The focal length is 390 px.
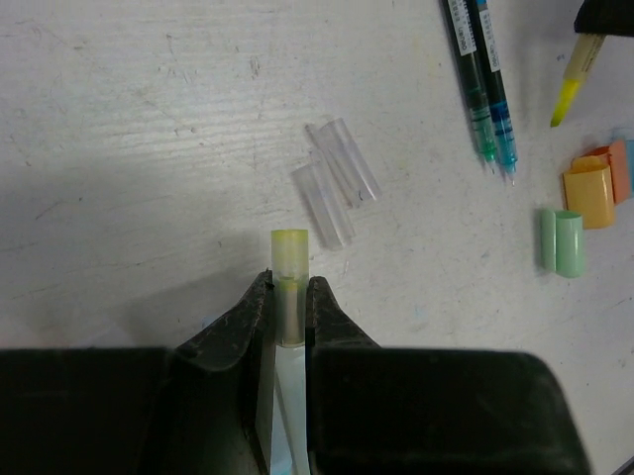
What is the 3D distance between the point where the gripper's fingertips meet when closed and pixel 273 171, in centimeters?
5.0

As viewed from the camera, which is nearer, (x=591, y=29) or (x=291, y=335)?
(x=291, y=335)

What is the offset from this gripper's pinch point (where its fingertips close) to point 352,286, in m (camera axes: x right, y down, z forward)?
(0.026, 0.005, 0.041)

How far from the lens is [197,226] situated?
0.15 meters

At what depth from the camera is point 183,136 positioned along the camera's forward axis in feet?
0.49

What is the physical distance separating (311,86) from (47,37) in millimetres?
96

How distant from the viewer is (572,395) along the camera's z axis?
28.8 cm

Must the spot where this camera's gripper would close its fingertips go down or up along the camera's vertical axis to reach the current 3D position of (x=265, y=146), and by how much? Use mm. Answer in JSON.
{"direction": "up", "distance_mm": 56}

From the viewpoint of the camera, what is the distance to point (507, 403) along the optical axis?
3.1 centimetres

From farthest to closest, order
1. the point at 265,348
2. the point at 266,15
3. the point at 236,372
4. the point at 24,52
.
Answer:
1. the point at 266,15
2. the point at 24,52
3. the point at 265,348
4. the point at 236,372

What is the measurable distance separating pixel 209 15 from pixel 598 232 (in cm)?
28.9

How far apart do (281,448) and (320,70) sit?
0.17m

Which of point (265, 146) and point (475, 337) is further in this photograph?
point (475, 337)

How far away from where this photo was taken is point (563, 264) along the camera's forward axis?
237mm

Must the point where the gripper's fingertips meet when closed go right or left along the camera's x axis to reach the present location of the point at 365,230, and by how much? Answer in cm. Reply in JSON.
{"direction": "right", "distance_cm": 3.2}

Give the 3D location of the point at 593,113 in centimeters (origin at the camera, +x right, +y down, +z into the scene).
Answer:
(18.8, -8.5, 25.4)

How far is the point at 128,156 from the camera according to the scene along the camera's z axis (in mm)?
141

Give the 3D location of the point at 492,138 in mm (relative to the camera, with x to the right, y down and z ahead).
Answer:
(98, -55, 207)

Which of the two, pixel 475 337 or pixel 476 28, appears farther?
pixel 475 337

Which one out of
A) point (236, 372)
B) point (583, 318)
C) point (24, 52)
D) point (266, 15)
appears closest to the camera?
point (236, 372)

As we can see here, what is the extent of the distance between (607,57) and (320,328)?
28.8 centimetres

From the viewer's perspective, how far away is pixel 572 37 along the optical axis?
23.5 cm

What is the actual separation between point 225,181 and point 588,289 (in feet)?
0.90

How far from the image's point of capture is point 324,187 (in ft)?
0.58

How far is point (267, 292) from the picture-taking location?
0.12 metres

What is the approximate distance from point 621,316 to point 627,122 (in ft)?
0.49

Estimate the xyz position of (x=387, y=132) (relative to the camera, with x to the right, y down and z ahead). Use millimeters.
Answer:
(38, -53, 187)
